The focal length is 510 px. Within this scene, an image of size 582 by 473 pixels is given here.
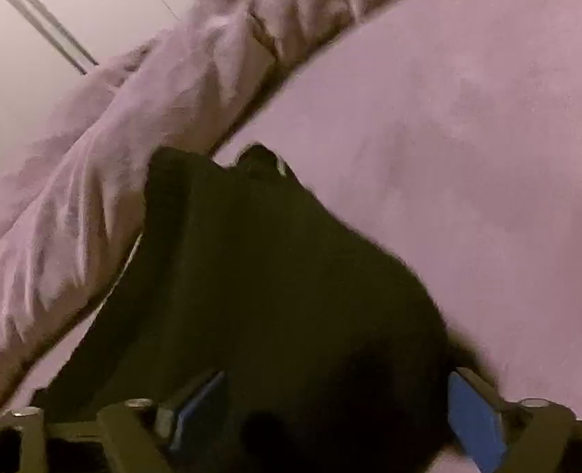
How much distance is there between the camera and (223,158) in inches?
22.43

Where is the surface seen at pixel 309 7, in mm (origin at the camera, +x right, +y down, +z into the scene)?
(18, -270, 569)

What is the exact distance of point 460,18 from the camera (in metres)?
0.394

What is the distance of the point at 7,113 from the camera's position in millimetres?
2015

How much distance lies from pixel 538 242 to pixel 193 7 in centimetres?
56.4

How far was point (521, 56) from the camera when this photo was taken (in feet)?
0.983

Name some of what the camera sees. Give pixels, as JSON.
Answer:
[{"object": "garment", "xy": [279, 288]}]

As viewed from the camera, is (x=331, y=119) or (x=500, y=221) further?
(x=331, y=119)

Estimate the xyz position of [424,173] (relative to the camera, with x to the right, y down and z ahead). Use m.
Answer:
(0.077, -0.037, 0.290)

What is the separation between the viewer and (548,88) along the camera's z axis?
0.259 metres

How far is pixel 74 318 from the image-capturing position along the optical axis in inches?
24.18

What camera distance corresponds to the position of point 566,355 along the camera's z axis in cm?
15.6

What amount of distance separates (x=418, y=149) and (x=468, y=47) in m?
0.112

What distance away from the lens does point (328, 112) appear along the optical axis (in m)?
0.450

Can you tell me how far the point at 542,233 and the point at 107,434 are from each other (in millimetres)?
186

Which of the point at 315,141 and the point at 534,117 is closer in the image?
the point at 534,117

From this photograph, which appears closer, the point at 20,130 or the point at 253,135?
the point at 253,135
